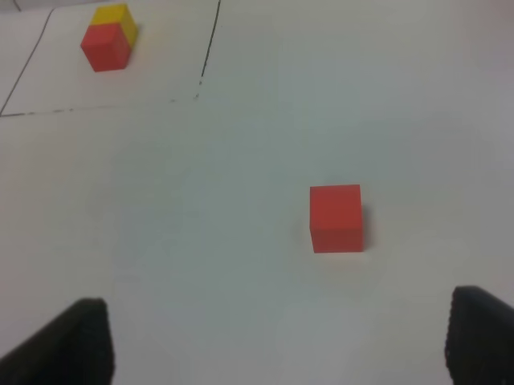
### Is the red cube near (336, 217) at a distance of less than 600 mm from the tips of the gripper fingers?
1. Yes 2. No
1

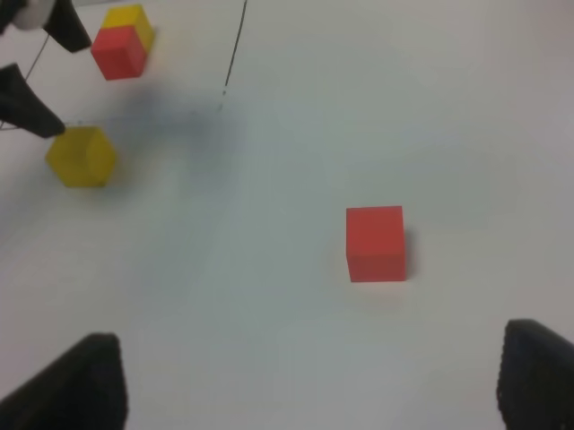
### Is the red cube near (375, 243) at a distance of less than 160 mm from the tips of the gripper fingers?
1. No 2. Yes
1

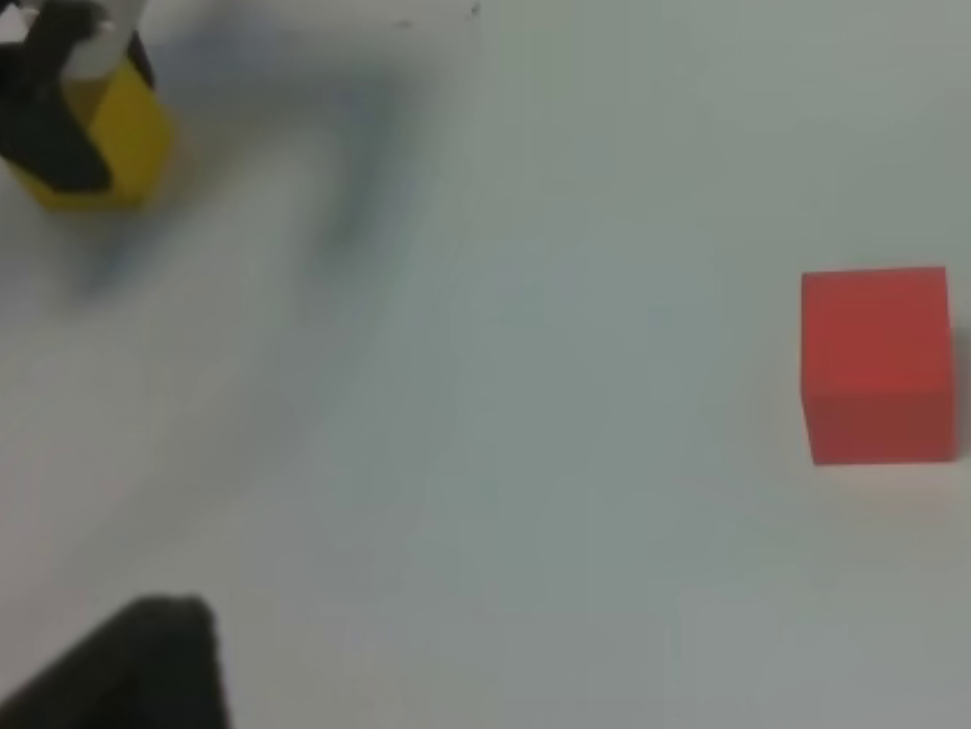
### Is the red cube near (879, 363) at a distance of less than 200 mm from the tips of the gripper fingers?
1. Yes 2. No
2

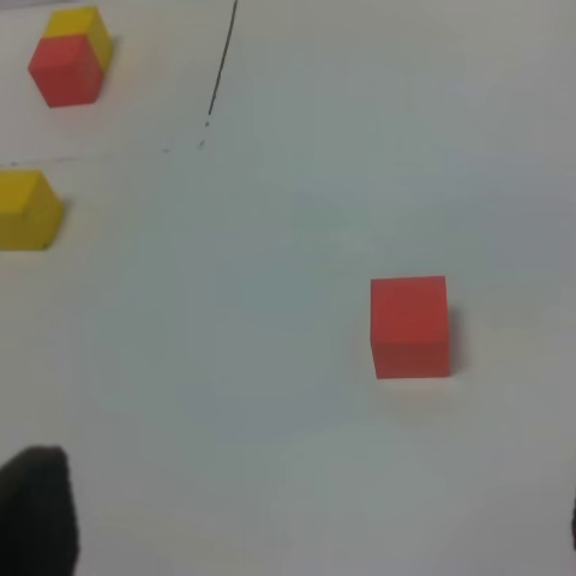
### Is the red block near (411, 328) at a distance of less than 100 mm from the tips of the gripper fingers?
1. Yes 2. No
2

